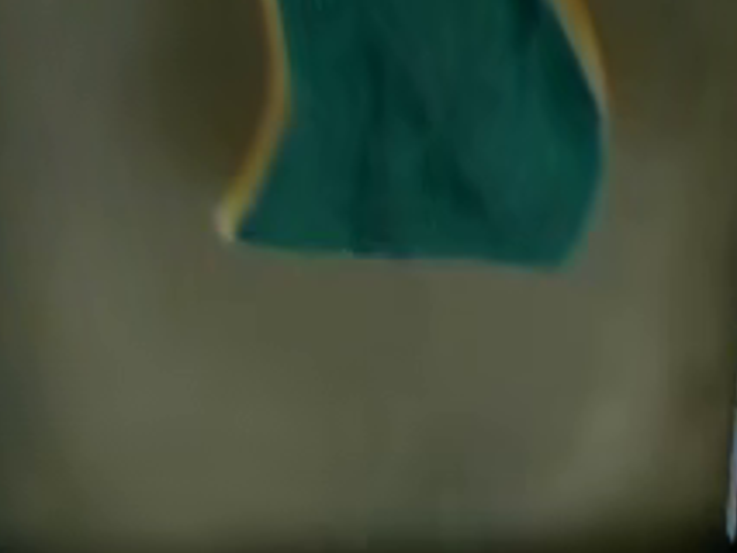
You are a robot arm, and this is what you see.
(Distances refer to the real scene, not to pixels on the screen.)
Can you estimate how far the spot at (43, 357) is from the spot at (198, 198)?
About 0.05 meters.
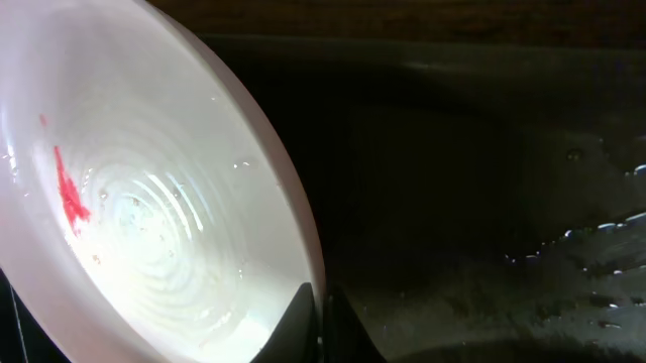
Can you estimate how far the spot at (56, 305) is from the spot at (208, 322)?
About 0.09 meters.
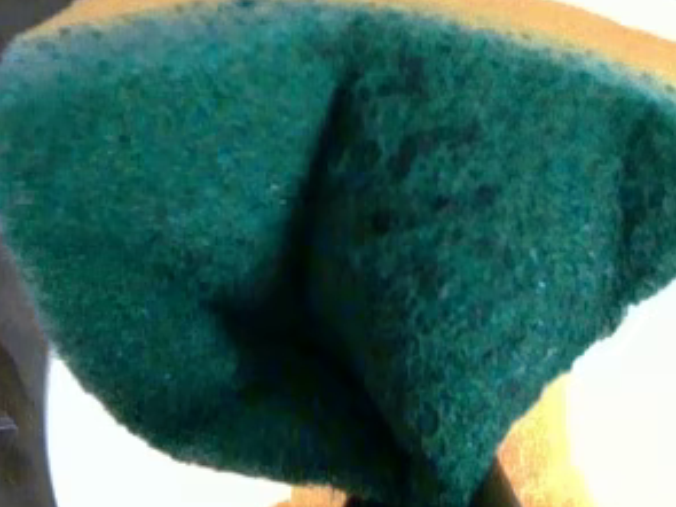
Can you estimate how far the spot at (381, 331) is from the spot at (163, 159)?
About 0.03 meters.
